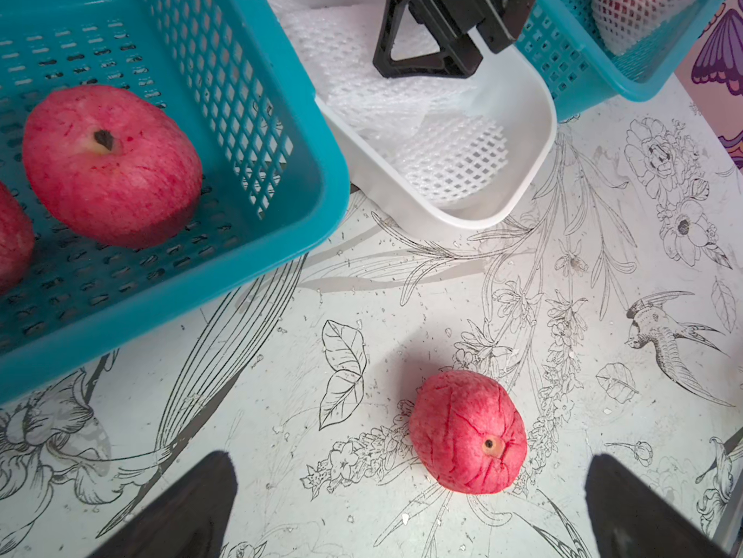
Using the usual image convention with the origin at the top-left corner, which has a smaller row index: the red apple at pixel (114, 169) or the red-pink apple at pixel (468, 433)? Answer: the red apple
If the red-pink apple at pixel (468, 433) were nudged slightly to the left from the camera's view, would the red-pink apple at pixel (468, 433) and the red apple at pixel (114, 169) end up closer together or further apart? Answer: closer together
Suppose someone rolled the red apple at pixel (114, 169) directly at the red-pink apple at pixel (468, 433). Would it head toward the left or right of the photo? Answer: right
With y measured upward from the image's bottom edge, which of the red apple at pixel (114, 169) or the red-pink apple at pixel (468, 433) comes first when sorting by y descending? Answer: the red apple
